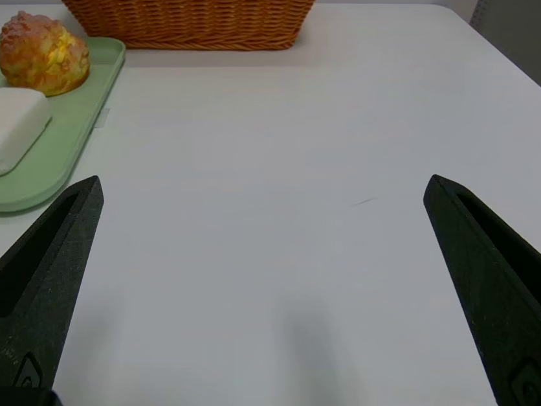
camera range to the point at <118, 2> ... 39.5 centimetres.
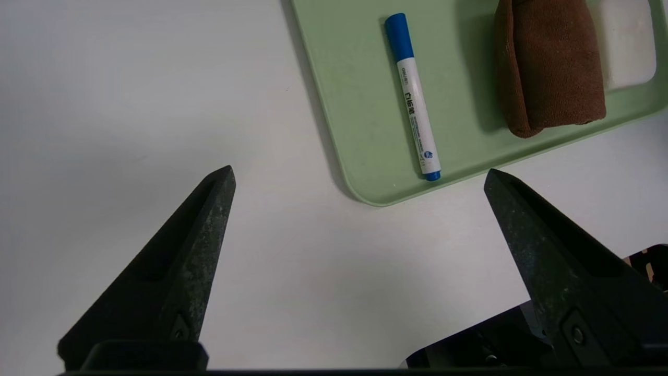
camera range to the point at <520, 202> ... 10.0 centimetres.
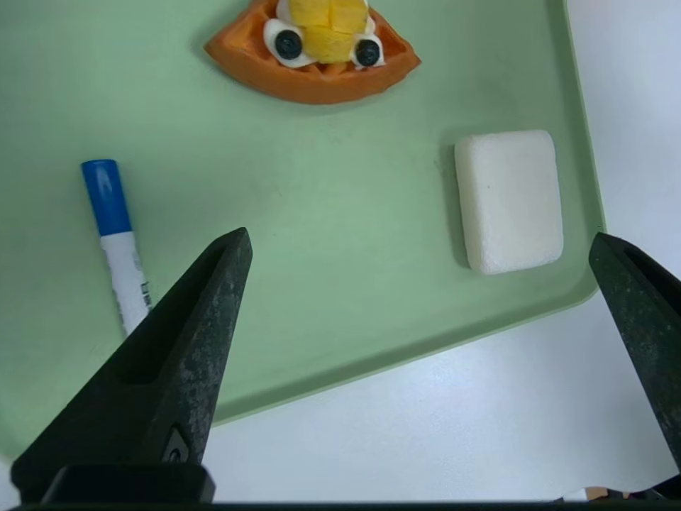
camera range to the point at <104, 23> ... 25.3 centimetres.
